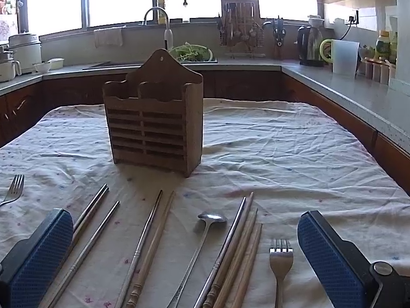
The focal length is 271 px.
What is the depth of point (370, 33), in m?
1.183
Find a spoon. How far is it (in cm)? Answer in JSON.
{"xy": [187, 275], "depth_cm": 22.3}
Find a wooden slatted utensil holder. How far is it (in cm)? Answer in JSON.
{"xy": [154, 121], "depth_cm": 39.4}
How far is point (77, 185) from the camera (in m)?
0.373
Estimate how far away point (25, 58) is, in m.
1.628
